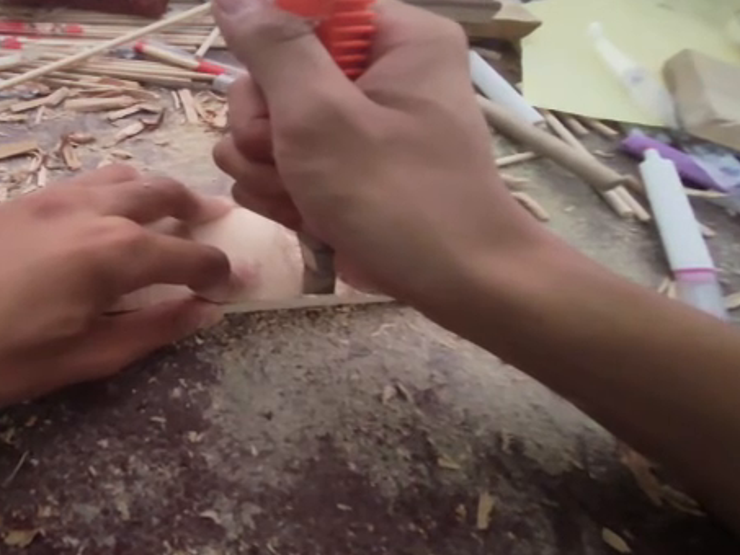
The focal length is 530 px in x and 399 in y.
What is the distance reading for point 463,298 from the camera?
0.15 metres

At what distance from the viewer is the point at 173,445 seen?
0.18 meters

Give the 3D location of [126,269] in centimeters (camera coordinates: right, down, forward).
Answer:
(-6.1, -0.2, 12.9)

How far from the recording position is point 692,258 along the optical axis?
0.31 meters

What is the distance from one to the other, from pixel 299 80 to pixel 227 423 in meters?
0.15

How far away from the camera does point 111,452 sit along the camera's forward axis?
17.0cm

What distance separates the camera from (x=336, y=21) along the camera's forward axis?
136 mm

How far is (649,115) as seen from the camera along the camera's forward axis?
1.241 ft

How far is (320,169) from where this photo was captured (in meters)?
0.13

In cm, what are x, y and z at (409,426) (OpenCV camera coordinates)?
(1.1, 7.1, 22.1)

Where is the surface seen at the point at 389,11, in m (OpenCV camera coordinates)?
(0.006, -0.093, 0.145)

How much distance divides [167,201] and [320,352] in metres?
0.10

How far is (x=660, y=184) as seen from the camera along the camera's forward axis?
340 millimetres

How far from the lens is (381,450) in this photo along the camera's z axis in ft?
0.69
